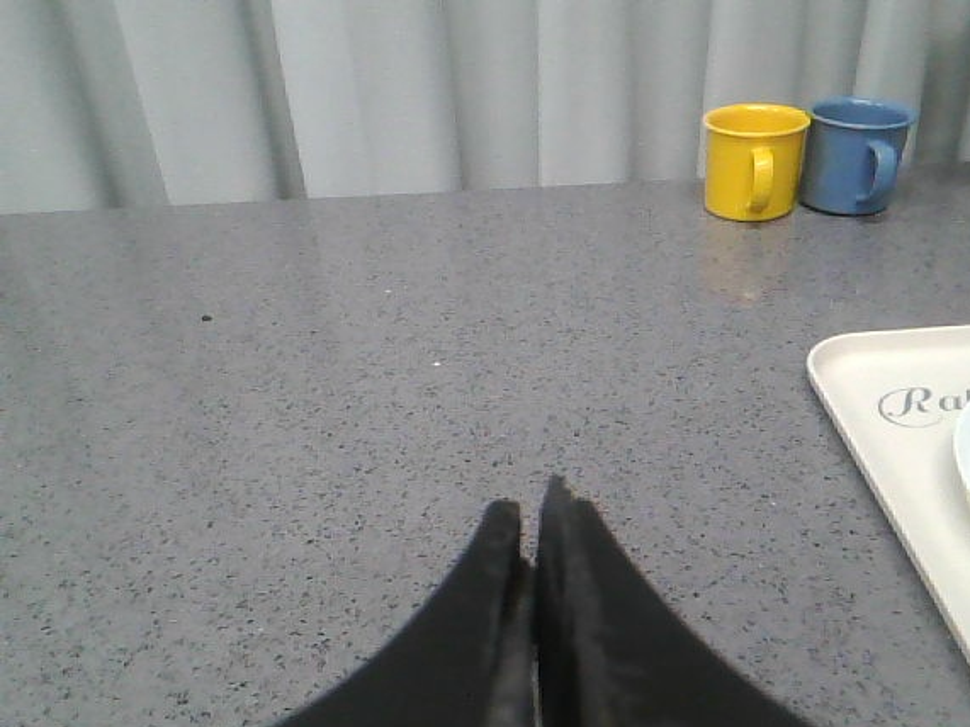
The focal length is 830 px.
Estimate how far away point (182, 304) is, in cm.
54.8
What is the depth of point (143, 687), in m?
0.295
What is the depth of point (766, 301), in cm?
51.8
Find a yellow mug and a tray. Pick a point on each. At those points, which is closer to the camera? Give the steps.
Yellow mug: pixel (753, 140), depth ≈ 58.5 cm
Tray: pixel (892, 389), depth ≈ 42.4 cm
Comparison: 42.4 < 58.5
Answer: tray
